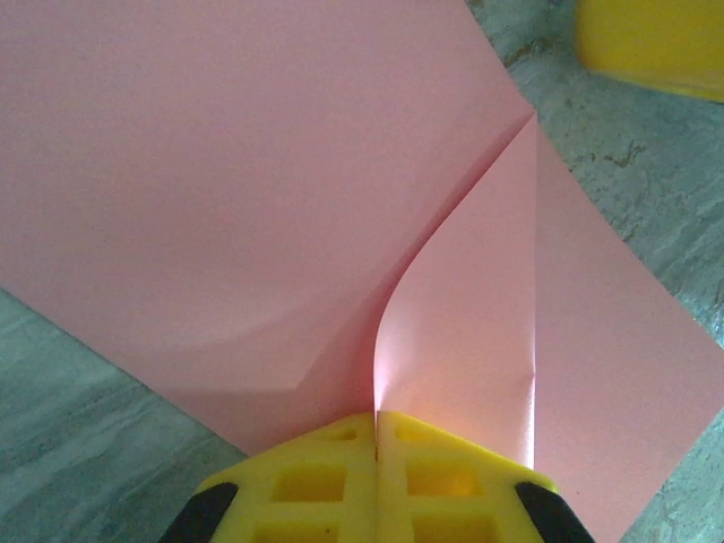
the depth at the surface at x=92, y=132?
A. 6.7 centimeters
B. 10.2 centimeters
A
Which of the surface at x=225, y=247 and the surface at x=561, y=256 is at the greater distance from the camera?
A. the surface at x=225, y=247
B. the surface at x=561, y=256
B
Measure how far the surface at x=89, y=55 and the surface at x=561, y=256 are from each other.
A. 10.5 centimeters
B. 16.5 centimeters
A
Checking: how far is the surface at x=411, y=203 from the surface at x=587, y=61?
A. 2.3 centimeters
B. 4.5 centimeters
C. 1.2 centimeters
B
